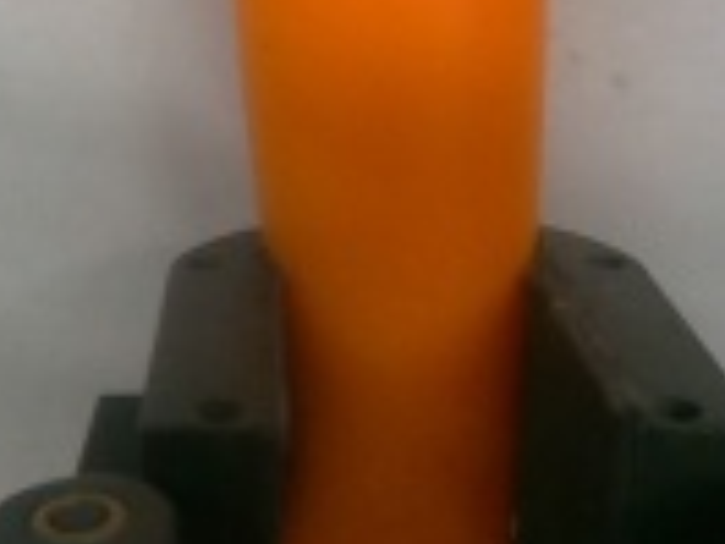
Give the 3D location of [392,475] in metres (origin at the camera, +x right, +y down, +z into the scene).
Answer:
(0.002, 0.015, 0.089)

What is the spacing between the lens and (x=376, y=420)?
0.088 m

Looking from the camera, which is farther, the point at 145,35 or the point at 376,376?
the point at 145,35

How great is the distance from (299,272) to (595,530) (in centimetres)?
2.7

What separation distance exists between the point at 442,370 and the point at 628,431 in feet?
0.058

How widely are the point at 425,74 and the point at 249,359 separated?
0.074 feet

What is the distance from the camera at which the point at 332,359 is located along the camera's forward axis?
0.088 metres

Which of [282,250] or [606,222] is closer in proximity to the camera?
[282,250]

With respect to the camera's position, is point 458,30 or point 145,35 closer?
point 458,30

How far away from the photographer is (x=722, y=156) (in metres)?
0.116

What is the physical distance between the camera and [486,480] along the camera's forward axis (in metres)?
0.092

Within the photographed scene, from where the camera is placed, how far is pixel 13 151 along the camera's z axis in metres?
0.114

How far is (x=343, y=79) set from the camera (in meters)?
0.082

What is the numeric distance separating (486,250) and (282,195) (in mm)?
15

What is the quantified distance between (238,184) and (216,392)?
4.3 centimetres

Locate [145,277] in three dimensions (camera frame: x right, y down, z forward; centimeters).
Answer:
(-2.1, 0.1, 11.5)

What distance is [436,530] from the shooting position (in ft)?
0.298

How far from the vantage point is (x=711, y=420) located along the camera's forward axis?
0.243ft

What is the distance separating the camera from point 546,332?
0.086 m

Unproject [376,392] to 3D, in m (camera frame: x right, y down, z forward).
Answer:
(0.001, 0.009, 0.088)
